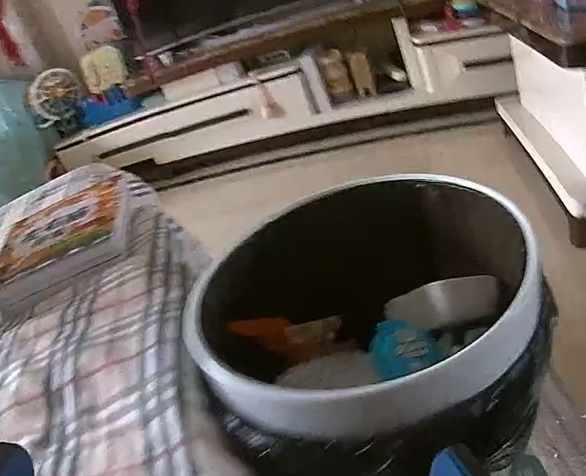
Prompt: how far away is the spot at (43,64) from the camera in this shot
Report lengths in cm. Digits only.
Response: 212.3

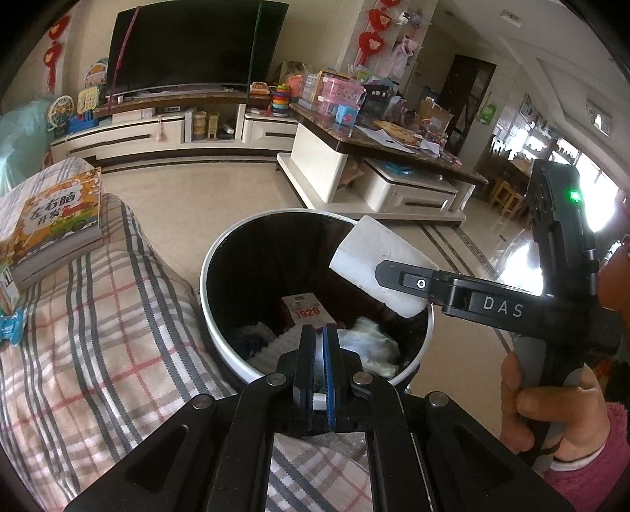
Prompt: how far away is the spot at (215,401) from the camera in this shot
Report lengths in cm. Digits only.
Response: 6.5

